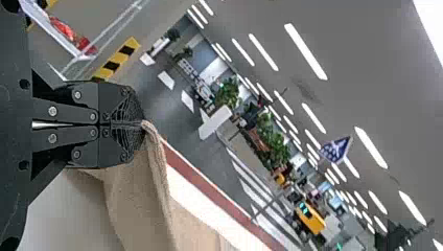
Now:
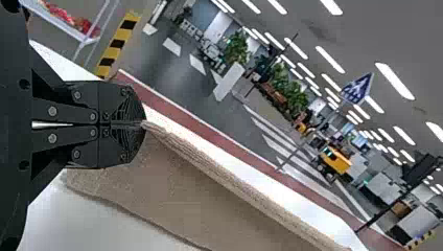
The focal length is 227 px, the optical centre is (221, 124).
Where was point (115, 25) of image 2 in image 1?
[113, 49]
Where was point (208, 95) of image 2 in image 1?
[192, 132]
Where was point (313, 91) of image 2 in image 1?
[295, 145]
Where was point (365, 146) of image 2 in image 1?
[340, 208]
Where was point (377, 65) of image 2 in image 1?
[356, 129]
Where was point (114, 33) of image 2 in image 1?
[110, 56]
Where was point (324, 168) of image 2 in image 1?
[298, 226]
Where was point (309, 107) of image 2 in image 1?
[290, 160]
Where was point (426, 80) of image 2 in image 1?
[399, 151]
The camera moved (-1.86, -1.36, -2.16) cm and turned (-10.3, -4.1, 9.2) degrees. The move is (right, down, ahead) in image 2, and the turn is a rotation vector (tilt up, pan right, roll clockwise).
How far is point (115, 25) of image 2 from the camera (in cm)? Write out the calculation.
Same point in image 1: (113, 49)
Lens distortion: small
Without the rotation = (113, 49) rotated by (10.3, 4.1, -9.2) degrees = (111, 22)
Disparity in x = 111 − 115 = -4 px, too small to triangulate
Estimated depth ≈ 181.1 cm
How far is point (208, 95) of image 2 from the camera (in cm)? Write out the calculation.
Same point in image 1: (192, 132)
Lens distortion: small
Without the rotation = (192, 132) rotated by (10.3, 4.1, -9.2) degrees = (207, 94)
Disparity in x = 207 − 208 = -1 px, too small to triangulate
Estimated depth ≈ 491.3 cm
